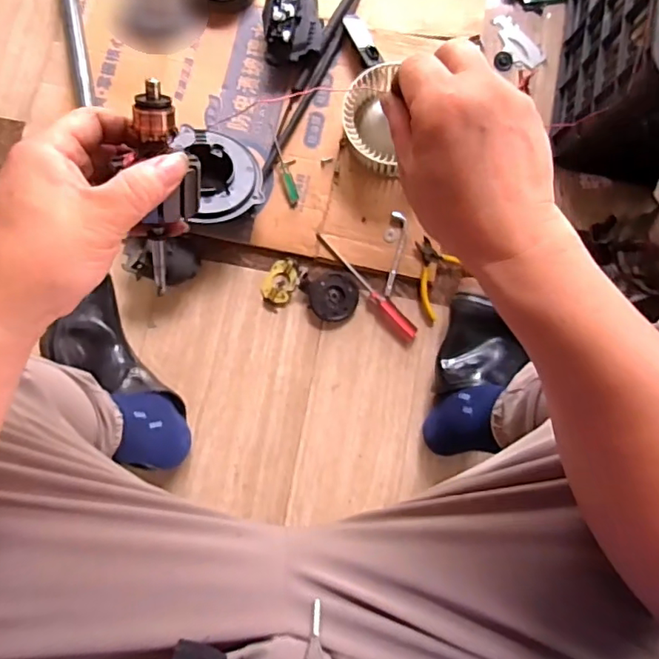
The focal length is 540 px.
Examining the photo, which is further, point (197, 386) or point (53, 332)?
point (197, 386)

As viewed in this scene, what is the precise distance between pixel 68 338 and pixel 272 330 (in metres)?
0.262

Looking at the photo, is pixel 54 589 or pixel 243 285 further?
pixel 243 285

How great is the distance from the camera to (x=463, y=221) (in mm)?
266

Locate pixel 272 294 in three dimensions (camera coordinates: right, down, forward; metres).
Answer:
(-0.081, -0.054, 0.781)

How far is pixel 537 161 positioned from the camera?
267 millimetres

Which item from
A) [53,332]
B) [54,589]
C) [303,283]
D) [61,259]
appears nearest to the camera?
[61,259]

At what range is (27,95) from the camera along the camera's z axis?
808mm

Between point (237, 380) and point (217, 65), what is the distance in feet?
1.555

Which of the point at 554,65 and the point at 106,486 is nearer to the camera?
the point at 106,486

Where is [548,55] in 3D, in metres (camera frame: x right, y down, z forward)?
(0.342, -0.429, 0.795)

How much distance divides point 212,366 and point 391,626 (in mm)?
463

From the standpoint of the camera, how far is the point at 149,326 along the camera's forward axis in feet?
2.566

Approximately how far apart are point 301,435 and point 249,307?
0.632 feet

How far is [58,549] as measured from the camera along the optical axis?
1.185ft

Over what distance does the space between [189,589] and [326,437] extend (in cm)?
41.4

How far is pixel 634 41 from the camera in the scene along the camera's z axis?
0.586 metres

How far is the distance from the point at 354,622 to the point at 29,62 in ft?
2.911

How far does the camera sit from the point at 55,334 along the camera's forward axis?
68.7 cm

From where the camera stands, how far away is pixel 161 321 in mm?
784

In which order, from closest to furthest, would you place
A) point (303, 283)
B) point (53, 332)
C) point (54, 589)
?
point (54, 589)
point (53, 332)
point (303, 283)

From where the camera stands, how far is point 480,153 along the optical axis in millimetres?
251

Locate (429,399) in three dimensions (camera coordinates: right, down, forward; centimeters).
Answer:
(14.1, 9.4, 78.8)
